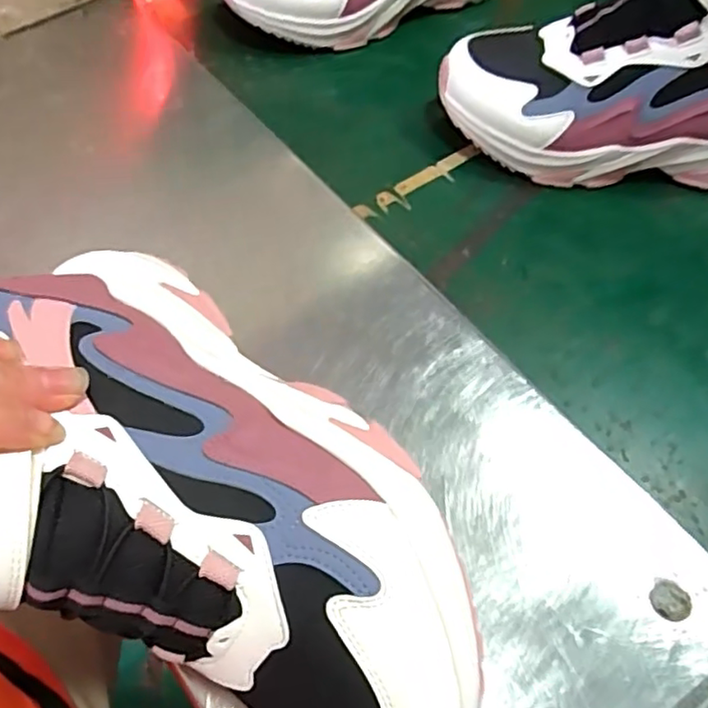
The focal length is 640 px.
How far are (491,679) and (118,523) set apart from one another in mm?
179

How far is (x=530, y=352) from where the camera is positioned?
416 mm

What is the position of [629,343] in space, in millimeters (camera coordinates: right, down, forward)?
(169, -2, 425)

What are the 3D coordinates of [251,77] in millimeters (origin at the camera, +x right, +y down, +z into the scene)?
(-87, -217, 538)

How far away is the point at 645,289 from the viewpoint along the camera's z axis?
450mm

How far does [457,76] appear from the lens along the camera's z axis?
0.49 metres

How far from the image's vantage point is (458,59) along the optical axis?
489mm

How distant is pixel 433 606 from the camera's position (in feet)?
0.65

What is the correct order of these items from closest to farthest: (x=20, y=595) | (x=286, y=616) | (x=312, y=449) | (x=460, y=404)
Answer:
1. (x=20, y=595)
2. (x=286, y=616)
3. (x=312, y=449)
4. (x=460, y=404)

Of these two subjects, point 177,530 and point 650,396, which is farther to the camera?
point 650,396

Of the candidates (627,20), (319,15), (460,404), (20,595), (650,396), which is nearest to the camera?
(20,595)

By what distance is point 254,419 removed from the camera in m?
0.23

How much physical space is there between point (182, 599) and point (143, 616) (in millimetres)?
14

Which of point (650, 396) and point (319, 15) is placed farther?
point (319, 15)

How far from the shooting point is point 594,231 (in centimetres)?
48.3

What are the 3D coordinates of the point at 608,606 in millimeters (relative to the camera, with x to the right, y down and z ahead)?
(115, 119, 296)

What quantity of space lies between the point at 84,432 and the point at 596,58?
0.42 m

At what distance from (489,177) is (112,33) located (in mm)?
319

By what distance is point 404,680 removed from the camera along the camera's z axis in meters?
0.19

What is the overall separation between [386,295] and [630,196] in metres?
0.23

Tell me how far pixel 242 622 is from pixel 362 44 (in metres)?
0.51

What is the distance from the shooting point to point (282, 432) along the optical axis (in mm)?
227

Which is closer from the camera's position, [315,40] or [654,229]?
[654,229]
